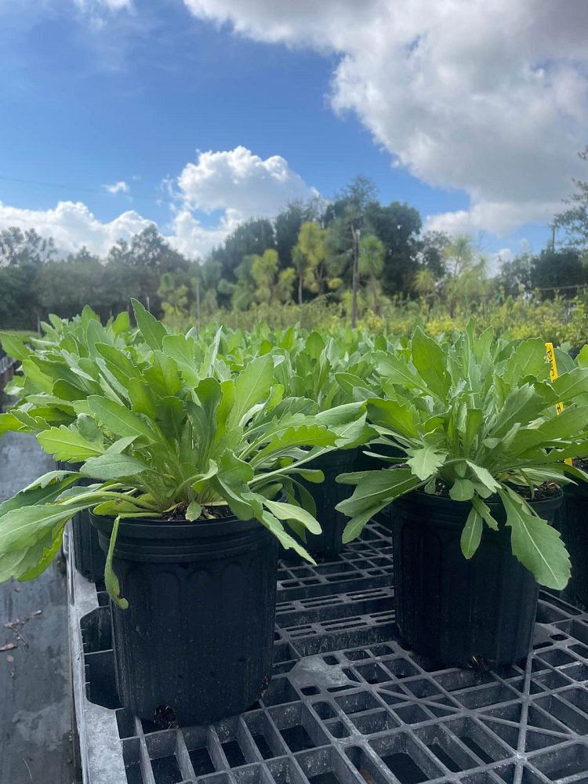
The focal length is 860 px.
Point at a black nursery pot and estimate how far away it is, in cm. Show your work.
Position in the image: (193, 616)
Edges: (191, 522), (193, 723)
Apparent span = sqrt((193 - 191)^2 + (723 - 522)^2) = 201 px
Real span: about 18.3 cm
Depth = focal length * real span / apparent span = 860 * 18.3 / 201 = 78.3 cm
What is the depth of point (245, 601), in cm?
79.7
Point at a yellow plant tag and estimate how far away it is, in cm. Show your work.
Position in the image: (553, 377)
Edges: (548, 343), (568, 465)
Apparent span = sqrt((568 - 548)^2 + (465 - 343)^2) = 124 px
Real span: about 15.6 cm
Depth = focal length * real span / apparent span = 860 * 15.6 / 124 = 108.2 cm
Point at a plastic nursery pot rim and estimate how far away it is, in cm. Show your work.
Position in the image: (181, 539)
Edges: (99, 537), (275, 540)
Apparent span = sqrt((275 - 99)^2 + (540 - 537)^2) = 176 px
Real span: about 15.7 cm
Depth = focal length * real span / apparent span = 860 * 15.7 / 176 = 76.7 cm
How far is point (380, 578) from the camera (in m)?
1.083
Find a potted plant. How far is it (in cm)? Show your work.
Position in the image: (321, 397)
Edges: (317, 332), (333, 557)
Apparent span = sqrt((333 - 317)^2 + (557 - 332)^2) = 226 px
Real span: about 29.6 cm
Depth = focal length * real span / apparent span = 860 * 29.6 / 226 = 112.6 cm
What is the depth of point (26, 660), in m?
1.497
